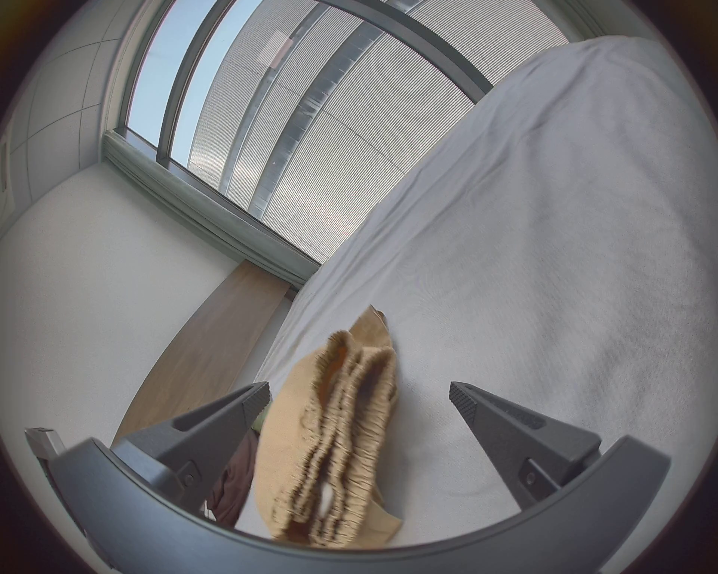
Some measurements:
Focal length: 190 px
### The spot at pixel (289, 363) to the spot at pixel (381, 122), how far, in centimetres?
Straight line: 110.8 centimetres.

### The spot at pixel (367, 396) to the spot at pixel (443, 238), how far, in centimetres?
Straight line: 20.7 centimetres.

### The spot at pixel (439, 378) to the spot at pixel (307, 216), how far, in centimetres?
Straight line: 122.3 centimetres.

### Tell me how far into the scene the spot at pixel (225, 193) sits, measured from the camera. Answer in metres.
1.147 metres from the camera.

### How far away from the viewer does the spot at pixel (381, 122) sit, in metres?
Estimated at 0.775 metres.

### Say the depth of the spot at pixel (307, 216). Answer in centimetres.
The depth is 117.1 centimetres.

